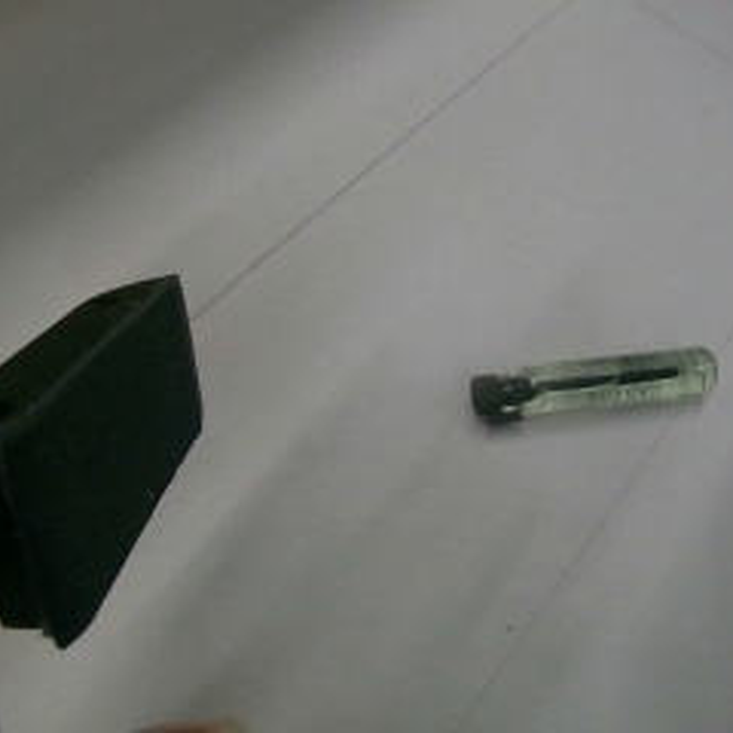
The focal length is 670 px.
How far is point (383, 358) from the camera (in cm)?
14.3
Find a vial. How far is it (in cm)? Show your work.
Position in the image: (627, 380)
Edge pixels: (475, 400), (717, 368)
Size in pixels = √((717 - 475)² + (400 - 368)²) = 244 px
Actual size ≈ 5.3 cm
Depth = focal length × actual size / size in pixels = 670 × 5.3 / 244 = 14.6 cm
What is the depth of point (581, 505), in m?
0.13
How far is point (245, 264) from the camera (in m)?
0.15
